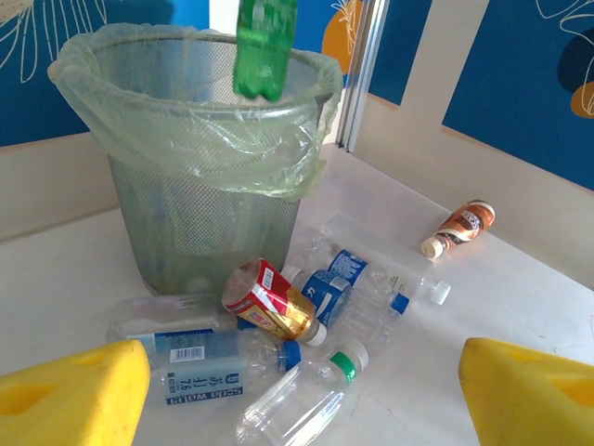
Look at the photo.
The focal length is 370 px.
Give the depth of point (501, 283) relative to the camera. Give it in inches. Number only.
23.2
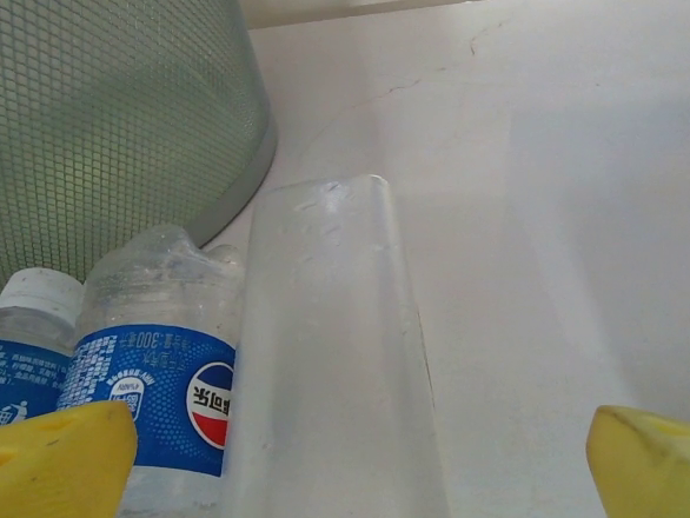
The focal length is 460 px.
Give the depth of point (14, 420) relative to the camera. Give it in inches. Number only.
5.4
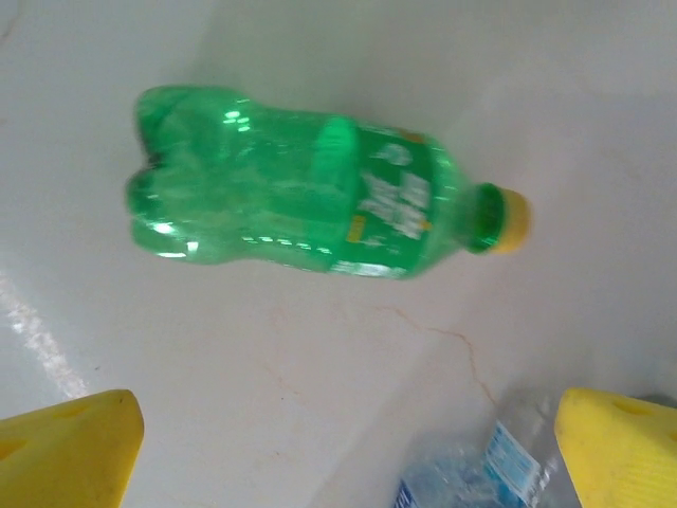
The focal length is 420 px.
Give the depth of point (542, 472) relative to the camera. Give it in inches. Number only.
9.6
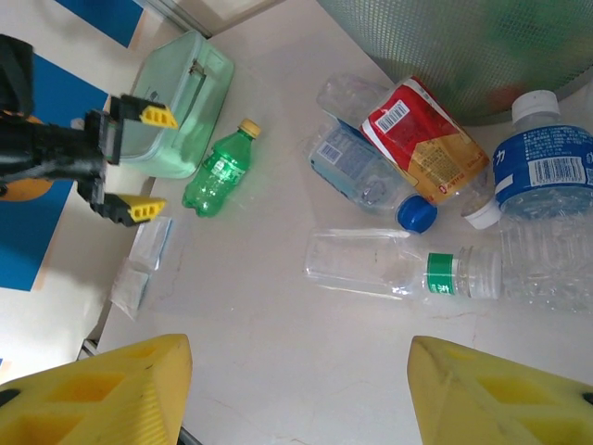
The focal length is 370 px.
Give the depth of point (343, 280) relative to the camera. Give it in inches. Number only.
12.5
